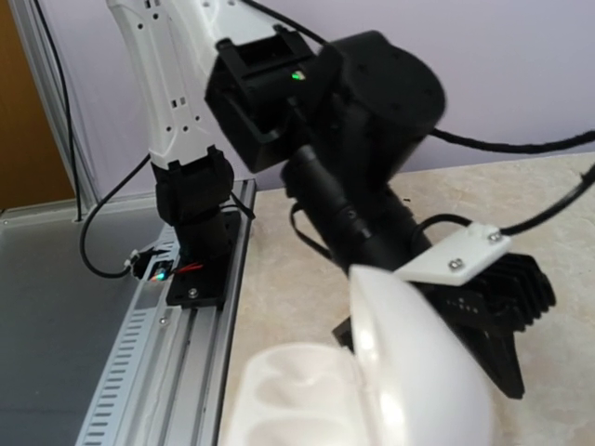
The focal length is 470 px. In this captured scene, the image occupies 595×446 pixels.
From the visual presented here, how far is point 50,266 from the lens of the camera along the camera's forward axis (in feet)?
2.138

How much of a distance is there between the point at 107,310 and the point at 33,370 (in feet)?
0.366

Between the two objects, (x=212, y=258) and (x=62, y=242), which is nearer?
(x=212, y=258)

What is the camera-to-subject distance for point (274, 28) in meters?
0.324

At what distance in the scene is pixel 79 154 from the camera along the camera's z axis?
0.761 m

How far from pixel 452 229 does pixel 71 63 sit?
0.622 metres

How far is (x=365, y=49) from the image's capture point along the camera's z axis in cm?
23.8

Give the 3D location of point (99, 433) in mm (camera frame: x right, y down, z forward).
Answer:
(-175, 190, 390)

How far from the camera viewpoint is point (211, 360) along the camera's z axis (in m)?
0.454

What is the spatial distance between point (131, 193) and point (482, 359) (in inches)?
26.72

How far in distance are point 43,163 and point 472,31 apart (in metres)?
1.296

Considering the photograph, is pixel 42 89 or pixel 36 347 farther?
pixel 42 89

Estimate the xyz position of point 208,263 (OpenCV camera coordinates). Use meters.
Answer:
(-0.105, 0.050, 0.585)

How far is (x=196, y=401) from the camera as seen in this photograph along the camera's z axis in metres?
0.410

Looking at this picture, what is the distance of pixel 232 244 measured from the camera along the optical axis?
0.617 m

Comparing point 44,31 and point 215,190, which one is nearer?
point 215,190

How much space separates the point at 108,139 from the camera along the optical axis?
2.496ft
